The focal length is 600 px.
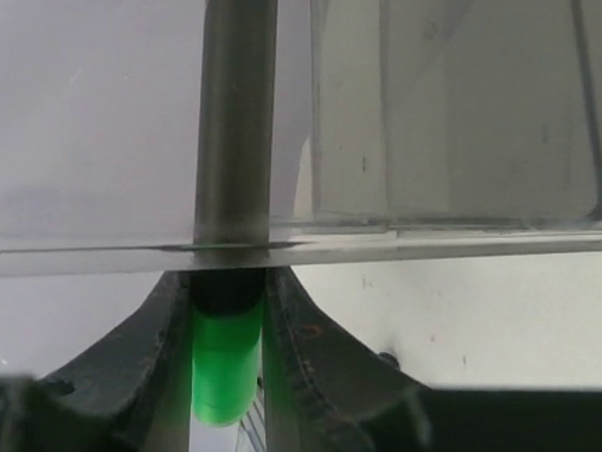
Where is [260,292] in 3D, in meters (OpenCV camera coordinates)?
(-0.009, 0.014, 0.126)

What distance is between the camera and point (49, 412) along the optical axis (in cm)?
3.3

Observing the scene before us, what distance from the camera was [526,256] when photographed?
36.6 cm

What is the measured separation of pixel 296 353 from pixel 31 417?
5.6 cm

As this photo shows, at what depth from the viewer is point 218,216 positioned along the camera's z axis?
0.119 m

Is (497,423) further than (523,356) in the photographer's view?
No

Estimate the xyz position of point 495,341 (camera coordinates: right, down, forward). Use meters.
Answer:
(0.119, 0.071, 0.392)

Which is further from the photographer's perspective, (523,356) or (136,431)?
(523,356)

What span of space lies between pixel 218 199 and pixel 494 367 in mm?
320

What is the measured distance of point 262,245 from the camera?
4.85 inches

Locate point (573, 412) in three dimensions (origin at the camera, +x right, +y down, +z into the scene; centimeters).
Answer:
(1.5, 1.0, 3.5)

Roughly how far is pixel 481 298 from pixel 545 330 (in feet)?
0.169

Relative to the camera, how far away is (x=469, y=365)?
41.4cm

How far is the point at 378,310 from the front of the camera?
51.2 cm

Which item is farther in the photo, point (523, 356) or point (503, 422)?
point (523, 356)

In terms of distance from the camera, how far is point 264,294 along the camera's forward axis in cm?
12.2

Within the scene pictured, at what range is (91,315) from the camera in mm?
686

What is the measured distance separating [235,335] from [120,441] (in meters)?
0.079

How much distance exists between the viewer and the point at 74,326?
2.242ft

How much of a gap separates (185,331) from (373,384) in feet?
0.106

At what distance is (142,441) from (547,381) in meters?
0.351
